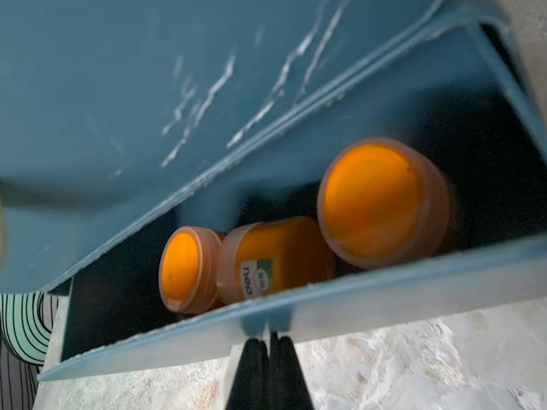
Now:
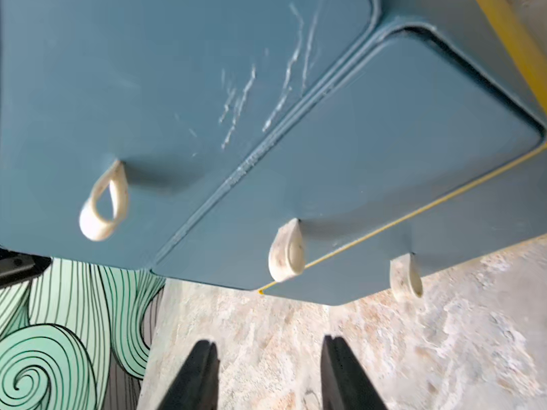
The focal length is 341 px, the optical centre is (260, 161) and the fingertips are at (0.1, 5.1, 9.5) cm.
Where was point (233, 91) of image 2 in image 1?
[192, 91]
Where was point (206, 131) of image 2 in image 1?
[141, 144]
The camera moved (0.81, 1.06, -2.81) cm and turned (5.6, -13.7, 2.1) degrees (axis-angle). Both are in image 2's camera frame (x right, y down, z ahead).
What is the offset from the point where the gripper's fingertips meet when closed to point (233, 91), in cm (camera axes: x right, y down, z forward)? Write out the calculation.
Same point in image 1: (192, 91)
Lens distortion: small
With the camera's turn undone = (192, 91) rotated by (-5.6, 13.7, -2.1) degrees = (273, 127)
Disparity in x = 273 - 233 = 40 px
Pixels from centre = 273 - 260 = 13 px
Depth = (focal length × move right - pixels from centre × move ahead) / disparity = (341 × 0.81 - 13 × (-2.81)) / 40 = (276.21 - (-36.53)) / 40 = 312.74 / 40 = 7.8 cm
Right of the camera = (x - centre x) × depth / focal length = (233 - 260) × 7.8 / 341 = -0.6 cm
Down from the camera = (y - centre y) × depth / focal length = (91 - 161) × 7.8 / 341 = -1.6 cm
From the fingertips = (right, down, depth) - fingertips = (-0.6, -1.6, 7.8) - (0.1, 5.1, 9.5) = (-0.7, -6.7, -1.7) cm
Between the fingers? no
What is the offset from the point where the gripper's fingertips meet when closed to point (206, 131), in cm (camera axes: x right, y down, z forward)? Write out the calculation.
Same point in image 1: (141, 144)
Lens distortion: small
With the camera's turn undone = (141, 144) rotated by (-5.6, 13.7, -2.1) degrees = (227, 180)
Disparity in y = 180 - 131 = 49 px
Pixels from centre = 180 - 161 = 19 px
Depth = (focal length × move down - pixels from centre × move ahead) / disparity = (341 × 1.06 - 19 × (-2.81)) / 49 = (361.46 - (-53.39)) / 49 = 414.85 / 49 = 8.5 cm
Right of the camera = (x - centre x) × depth / focal length = (206 - 260) × 8.5 / 341 = -1.3 cm
Down from the camera = (y - centre y) × depth / focal length = (131 - 161) × 8.5 / 341 = -0.7 cm
From the fingertips = (right, down, depth) - fingertips = (-1.3, -0.7, 8.5) - (0.1, 5.1, 9.5) = (-1.4, -5.8, -1.0) cm
Between the fingers? no
